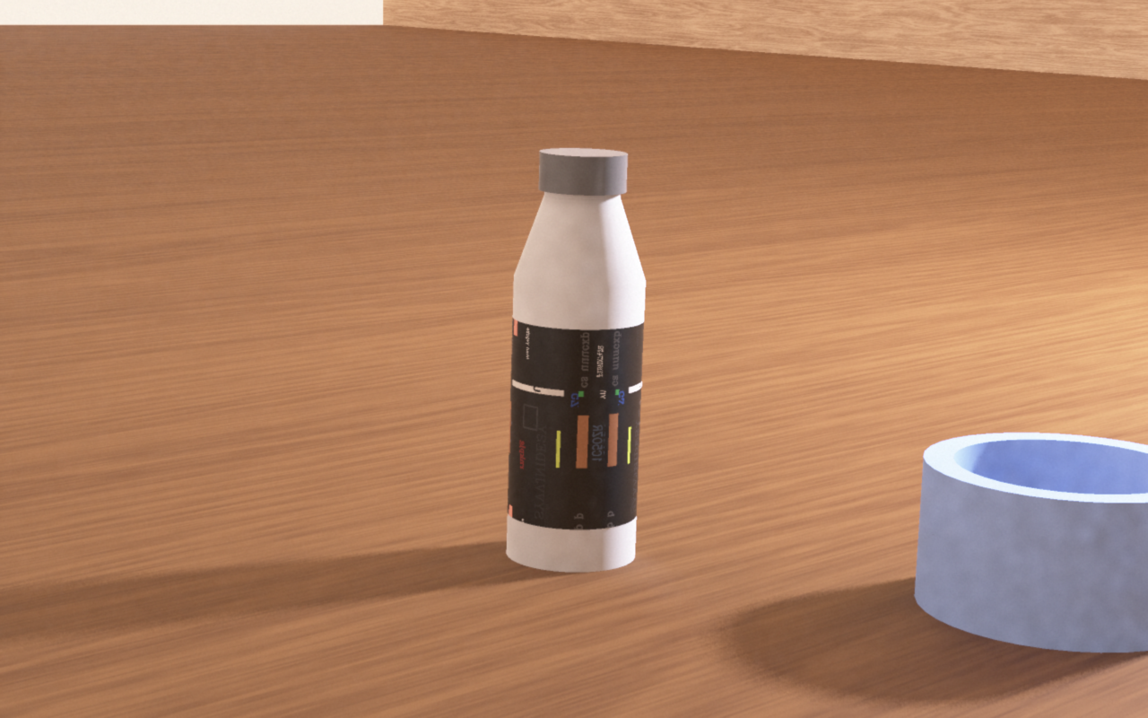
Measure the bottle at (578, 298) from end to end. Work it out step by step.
Actual size ≈ 14.4 cm
Opposite edges: (571, 571), (583, 148)
Size in pixels = √((583 − 571)² + (571 − 148)²) = 423 px
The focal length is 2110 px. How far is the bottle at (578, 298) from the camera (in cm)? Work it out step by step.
Depth = focal length × actual size / size in pixels = 2110 × 14.4 / 423 = 71.8 cm
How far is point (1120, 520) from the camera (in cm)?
64.9
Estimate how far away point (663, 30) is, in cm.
510.7
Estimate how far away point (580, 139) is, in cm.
242.1
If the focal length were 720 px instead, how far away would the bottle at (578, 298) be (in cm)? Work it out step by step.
Depth = focal length × actual size / size in pixels = 720 × 14.4 / 423 = 24.5 cm
